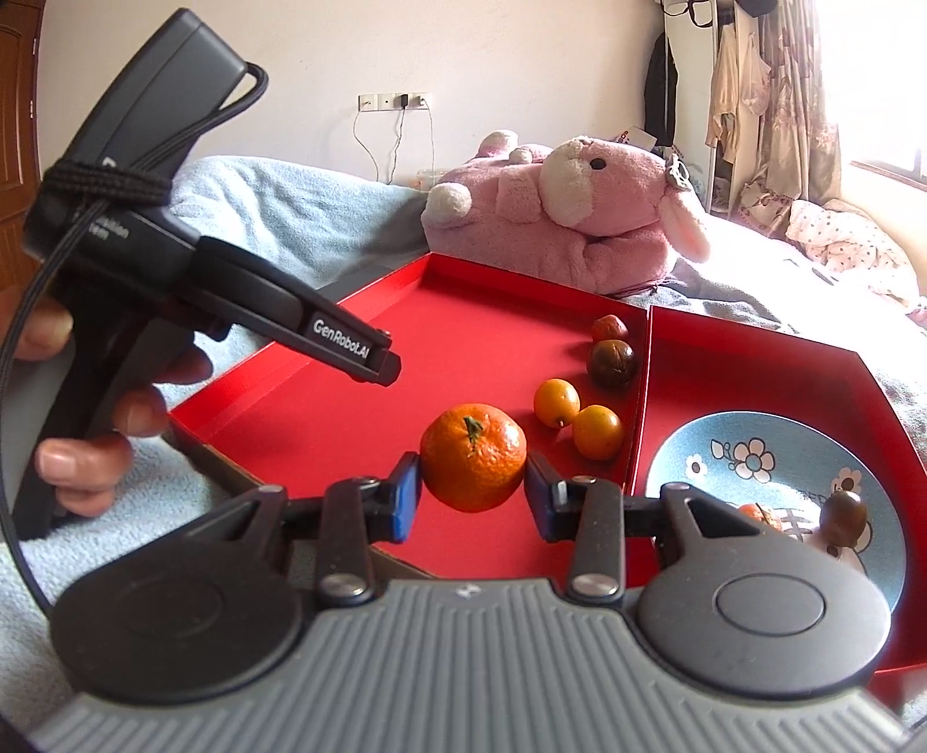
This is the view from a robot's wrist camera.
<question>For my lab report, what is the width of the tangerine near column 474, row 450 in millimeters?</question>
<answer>Somewhere near 33 mm.</answer>
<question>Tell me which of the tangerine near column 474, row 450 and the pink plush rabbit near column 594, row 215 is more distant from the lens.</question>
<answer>My answer is the pink plush rabbit.</answer>
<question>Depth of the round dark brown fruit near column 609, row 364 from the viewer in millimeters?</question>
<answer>Estimated at 312 mm.</answer>
